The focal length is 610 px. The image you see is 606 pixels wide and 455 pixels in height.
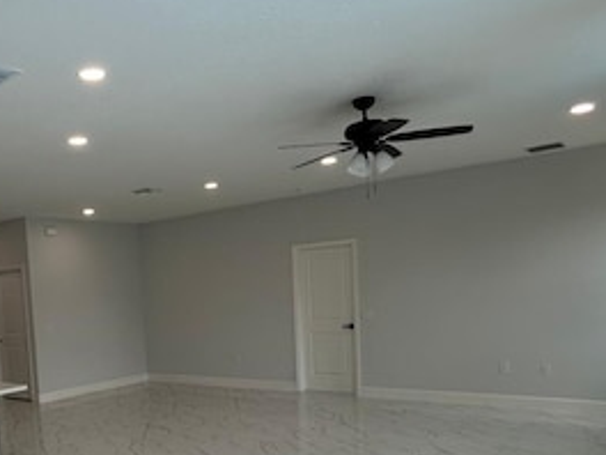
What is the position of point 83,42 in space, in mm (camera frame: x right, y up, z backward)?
(-1054, 866, -2951)

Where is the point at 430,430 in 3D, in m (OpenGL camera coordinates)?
(1.19, -1.99, -6.12)

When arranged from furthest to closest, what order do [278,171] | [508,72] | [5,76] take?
[278,171] > [508,72] > [5,76]

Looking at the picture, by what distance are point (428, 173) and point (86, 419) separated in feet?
16.0

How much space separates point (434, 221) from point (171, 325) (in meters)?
4.11

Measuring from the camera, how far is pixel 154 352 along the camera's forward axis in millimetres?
9463

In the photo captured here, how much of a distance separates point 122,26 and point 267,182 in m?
4.46

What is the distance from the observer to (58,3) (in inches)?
101

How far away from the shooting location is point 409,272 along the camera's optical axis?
781 cm

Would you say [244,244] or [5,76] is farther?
[244,244]

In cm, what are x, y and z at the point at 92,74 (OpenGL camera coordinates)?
(-115, 82, -334)

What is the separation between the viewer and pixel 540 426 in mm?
6342

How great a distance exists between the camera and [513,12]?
134 inches

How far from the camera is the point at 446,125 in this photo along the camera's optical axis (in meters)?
5.62

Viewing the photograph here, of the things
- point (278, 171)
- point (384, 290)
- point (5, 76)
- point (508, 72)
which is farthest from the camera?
point (384, 290)

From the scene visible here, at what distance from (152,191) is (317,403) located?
3256 mm

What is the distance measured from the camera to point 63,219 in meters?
8.44

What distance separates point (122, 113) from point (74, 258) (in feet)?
16.6

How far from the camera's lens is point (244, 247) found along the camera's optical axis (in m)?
8.85

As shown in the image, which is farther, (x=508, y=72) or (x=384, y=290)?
(x=384, y=290)

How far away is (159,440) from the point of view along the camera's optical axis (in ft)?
18.7

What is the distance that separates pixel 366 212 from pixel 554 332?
2448 millimetres

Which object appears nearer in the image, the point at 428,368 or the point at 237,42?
the point at 237,42
